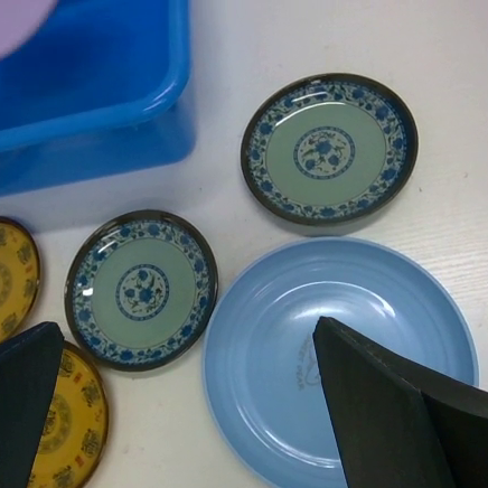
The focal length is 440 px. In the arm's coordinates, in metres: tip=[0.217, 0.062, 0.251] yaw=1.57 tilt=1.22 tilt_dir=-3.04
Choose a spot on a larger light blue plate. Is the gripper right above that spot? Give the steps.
Larger light blue plate: at (263, 391)
Going straight down, the gripper lands at: (281, 384)
Gap right in the image ≈ -0.015 m
Gap up in the image ≈ -0.004 m
Image right, in the arm's axes = (cos(yaw), sin(yaw)) = (cos(1.57), sin(1.57)) = (0.001, 1.000)
Image up, in the arm's axes = (-sin(yaw), cos(yaw)) = (-1.000, 0.001)
Move = gap right × image right + gap up × image up = -0.015 × (0.001, 1.000) + (-0.004) × (-1.000, 0.001) = (0.004, -0.015) m
New position = tip + move = (0.217, 0.062) + (0.004, -0.015) = (0.221, 0.047) m
Distance to move = √(0.004² + (-0.015)²) = 0.016 m
Lined up (within 0.02 m)? 0.016 < 0.02, so yes
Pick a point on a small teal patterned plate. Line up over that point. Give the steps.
Small teal patterned plate: at (141, 282)
Going straight down, the gripper lands at: (281, 384)
Gap right in the image ≈ -0.127 m
Gap up in the image ≈ 0.101 m
Image right, in the arm's axes = (cos(yaw), sin(yaw)) = (cos(1.57), sin(1.57)) = (0.001, 1.000)
Image up, in the arm's axes = (-sin(yaw), cos(yaw)) = (-1.000, 0.001)
Move = gap right × image right + gap up × image up = -0.127 × (0.001, 1.000) + 0.101 × (-1.000, 0.001) = (-0.101, -0.127) m
New position = tip + move = (0.217, 0.062) + (-0.101, -0.127) = (0.116, -0.065) m
Distance to move = √((-0.101)² + (-0.127)²) = 0.162 m
Lined up before the move (within 0.02 m)? 0.162 ≥ 0.02, so no
